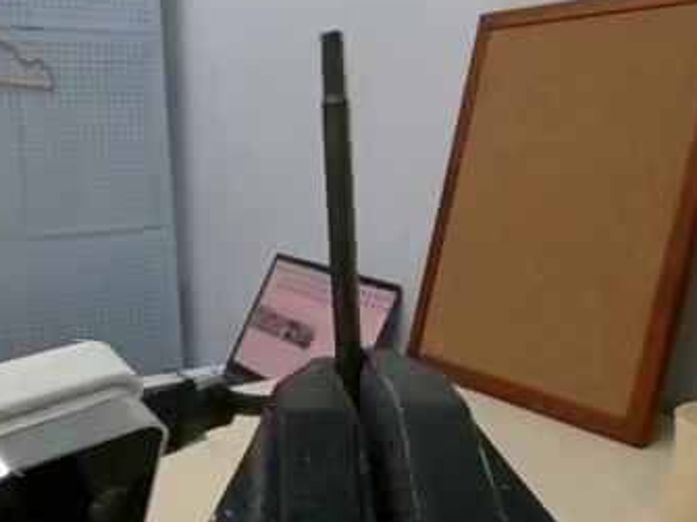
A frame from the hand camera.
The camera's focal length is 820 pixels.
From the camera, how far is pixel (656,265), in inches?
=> 28.3
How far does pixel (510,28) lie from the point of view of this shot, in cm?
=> 91.4
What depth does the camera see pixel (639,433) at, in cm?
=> 68.8
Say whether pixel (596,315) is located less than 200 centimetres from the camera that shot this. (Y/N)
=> Y.
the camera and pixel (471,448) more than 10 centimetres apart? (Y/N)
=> N.
